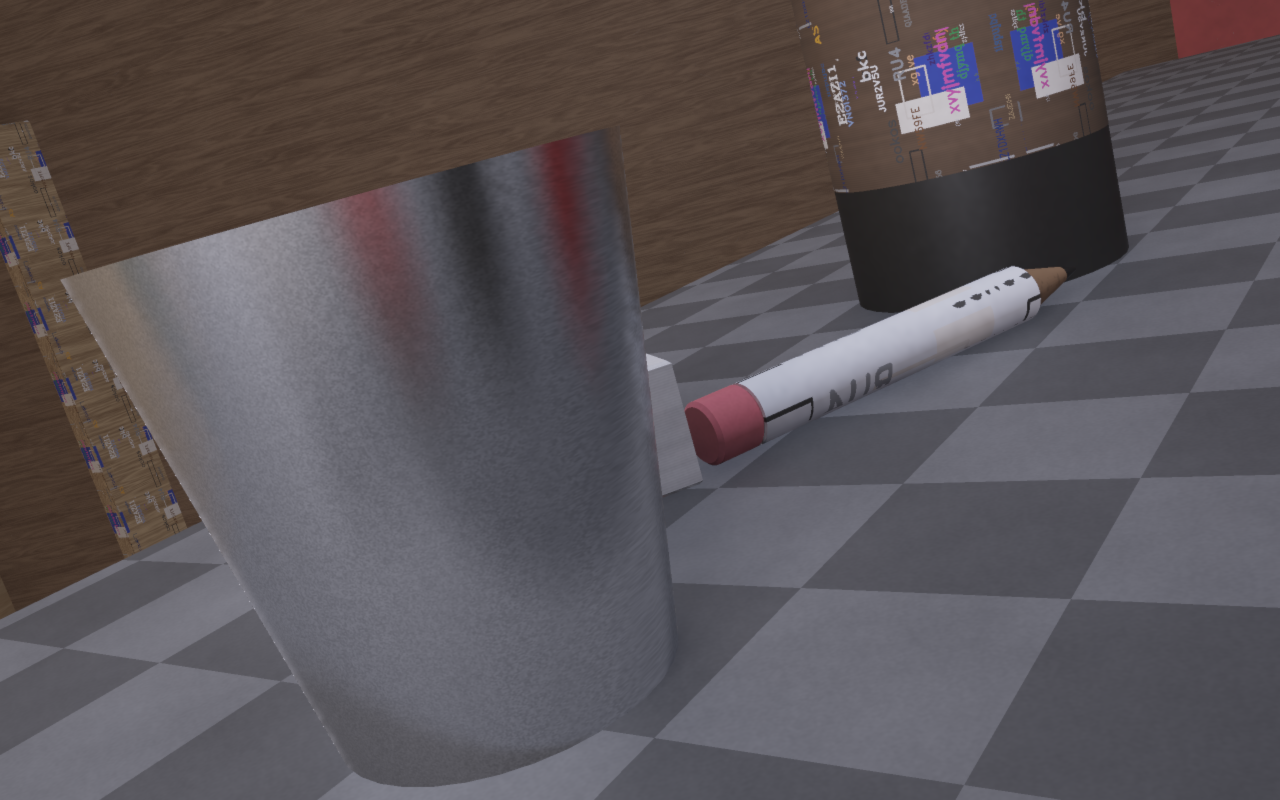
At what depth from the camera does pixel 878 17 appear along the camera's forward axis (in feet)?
1.056

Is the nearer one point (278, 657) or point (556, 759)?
point (556, 759)

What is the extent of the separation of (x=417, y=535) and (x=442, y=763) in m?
0.035

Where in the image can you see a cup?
(422,451)

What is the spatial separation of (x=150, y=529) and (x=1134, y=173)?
122.70 inches

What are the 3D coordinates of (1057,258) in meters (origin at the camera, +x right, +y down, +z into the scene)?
(0.125, -0.042, 0.331)

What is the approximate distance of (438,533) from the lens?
0.440 feet

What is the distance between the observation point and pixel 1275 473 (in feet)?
0.563

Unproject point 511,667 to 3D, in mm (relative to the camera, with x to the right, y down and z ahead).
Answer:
(-17, 34, 142)

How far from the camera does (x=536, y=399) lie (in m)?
0.135

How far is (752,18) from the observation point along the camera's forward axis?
2722 mm

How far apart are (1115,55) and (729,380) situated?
2727 mm

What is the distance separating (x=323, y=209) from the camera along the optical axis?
0.119m

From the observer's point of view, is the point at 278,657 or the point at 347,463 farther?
the point at 278,657

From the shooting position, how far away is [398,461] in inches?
5.12

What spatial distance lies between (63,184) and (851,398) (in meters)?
3.210

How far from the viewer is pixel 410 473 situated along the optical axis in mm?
131
